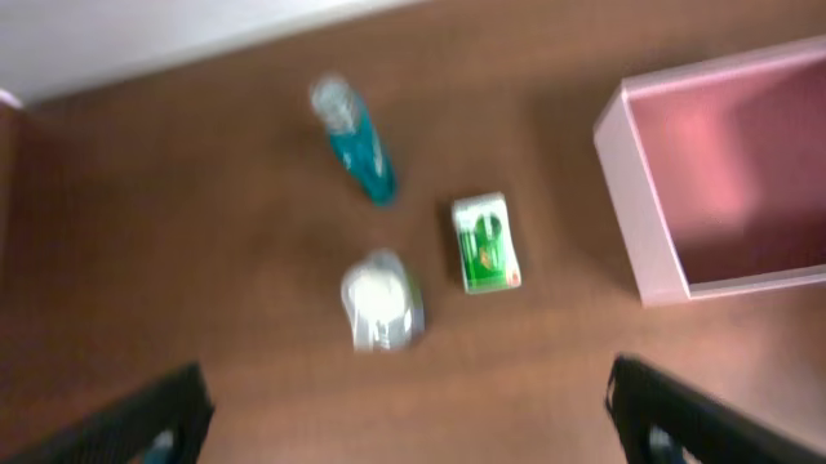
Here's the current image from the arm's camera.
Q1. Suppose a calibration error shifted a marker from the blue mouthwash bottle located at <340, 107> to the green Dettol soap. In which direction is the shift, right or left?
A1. Right.

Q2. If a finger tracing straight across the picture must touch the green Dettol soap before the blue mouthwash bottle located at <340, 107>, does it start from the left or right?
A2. Right.

